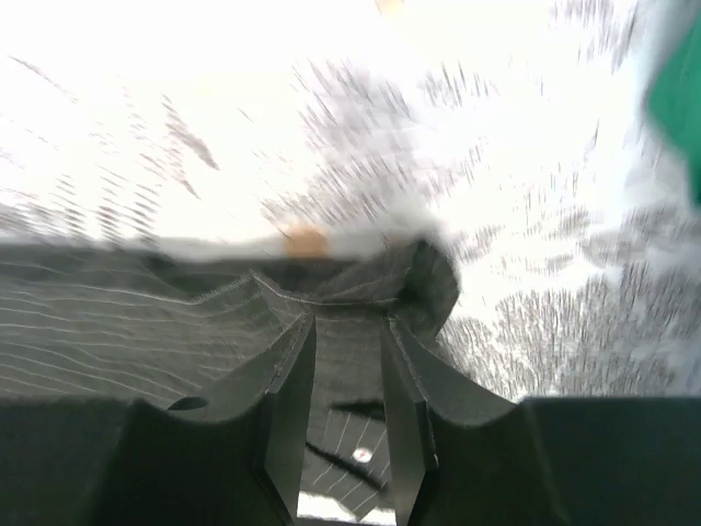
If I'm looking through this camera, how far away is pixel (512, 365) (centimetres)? Somewhere near 22.8 centimetres.
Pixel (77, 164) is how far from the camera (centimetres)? I'd say 19.7 centimetres.
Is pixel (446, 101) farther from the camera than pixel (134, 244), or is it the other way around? Probably pixel (134, 244).
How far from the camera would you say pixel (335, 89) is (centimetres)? About 16.0 centimetres.
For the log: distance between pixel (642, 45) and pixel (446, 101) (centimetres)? I'd say 6.3 centimetres.
